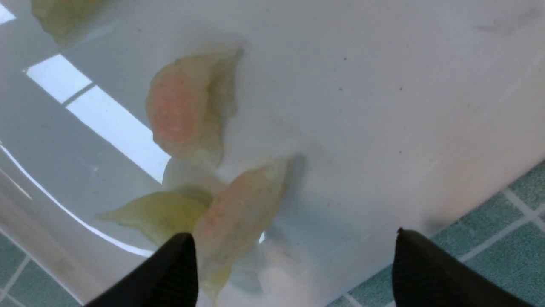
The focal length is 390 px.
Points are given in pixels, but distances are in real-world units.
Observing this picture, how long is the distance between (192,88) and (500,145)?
11.3 cm

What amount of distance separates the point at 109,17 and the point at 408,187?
0.132 metres

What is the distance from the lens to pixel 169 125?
0.153 meters

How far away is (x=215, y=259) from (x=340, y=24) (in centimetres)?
10.0

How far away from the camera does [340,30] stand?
0.134 metres

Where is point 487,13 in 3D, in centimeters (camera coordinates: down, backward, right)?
(-4.6, -12.2, 6.5)

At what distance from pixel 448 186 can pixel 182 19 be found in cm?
11.6

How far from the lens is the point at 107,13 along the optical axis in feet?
0.493

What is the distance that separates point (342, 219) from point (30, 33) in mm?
151

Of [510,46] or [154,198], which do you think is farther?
[154,198]

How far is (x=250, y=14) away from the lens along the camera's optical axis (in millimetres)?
139

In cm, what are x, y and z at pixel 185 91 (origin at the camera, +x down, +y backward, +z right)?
(-2.7, -15.0, -3.7)

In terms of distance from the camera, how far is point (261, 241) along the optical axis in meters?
0.173

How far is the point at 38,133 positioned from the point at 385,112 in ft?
0.506

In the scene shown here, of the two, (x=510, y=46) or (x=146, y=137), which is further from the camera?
(x=146, y=137)

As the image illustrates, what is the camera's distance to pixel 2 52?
0.549 feet

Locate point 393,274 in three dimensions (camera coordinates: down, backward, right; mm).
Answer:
(35, -118, 34)

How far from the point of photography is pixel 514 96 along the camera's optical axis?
0.417 feet

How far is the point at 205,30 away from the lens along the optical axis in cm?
14.4

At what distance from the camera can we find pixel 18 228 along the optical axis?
0.612 ft
